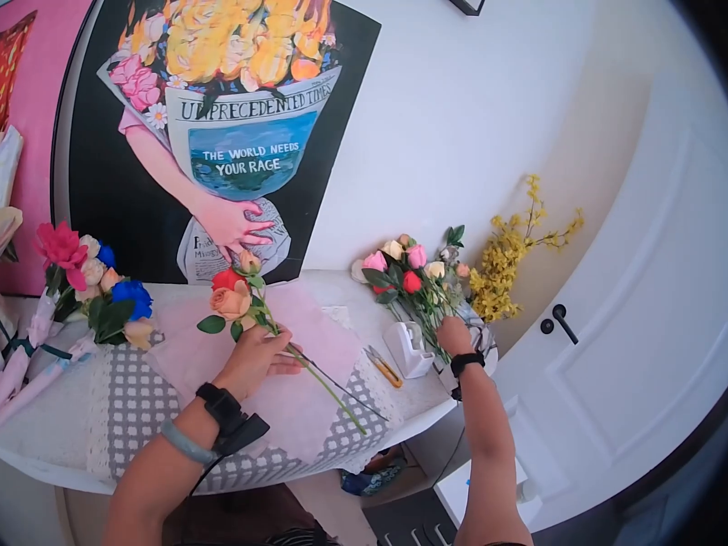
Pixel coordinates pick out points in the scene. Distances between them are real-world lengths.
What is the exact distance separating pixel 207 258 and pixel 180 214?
3.75 inches

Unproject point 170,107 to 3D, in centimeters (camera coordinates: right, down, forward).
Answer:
(-26.6, -23.5, 27.2)

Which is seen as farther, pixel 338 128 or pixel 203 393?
pixel 338 128

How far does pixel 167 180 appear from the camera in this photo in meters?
0.329

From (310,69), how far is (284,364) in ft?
1.463

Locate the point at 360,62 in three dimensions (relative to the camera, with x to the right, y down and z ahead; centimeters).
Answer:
(0.6, -35.2, 37.2)

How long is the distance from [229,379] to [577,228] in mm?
1034

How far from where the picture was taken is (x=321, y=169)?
455mm

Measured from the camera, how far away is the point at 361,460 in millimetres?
467

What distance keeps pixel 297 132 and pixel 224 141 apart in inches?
4.65

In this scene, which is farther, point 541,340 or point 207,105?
point 541,340

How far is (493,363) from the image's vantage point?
63.8cm

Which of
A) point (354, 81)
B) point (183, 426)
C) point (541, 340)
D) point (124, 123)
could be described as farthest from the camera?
point (541, 340)

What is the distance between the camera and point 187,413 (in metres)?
0.228

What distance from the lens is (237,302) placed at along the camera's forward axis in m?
0.298

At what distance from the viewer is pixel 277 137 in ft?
1.270

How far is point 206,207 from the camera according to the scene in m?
0.391

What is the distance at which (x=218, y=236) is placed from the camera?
0.430 m

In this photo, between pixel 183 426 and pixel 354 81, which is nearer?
pixel 183 426

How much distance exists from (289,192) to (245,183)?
0.261ft

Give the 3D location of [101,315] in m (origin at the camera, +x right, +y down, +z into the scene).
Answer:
(-0.330, 0.059, 0.234)

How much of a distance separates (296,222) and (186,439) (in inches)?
15.56

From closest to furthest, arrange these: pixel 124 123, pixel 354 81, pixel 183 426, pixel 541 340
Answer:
pixel 183 426
pixel 124 123
pixel 354 81
pixel 541 340
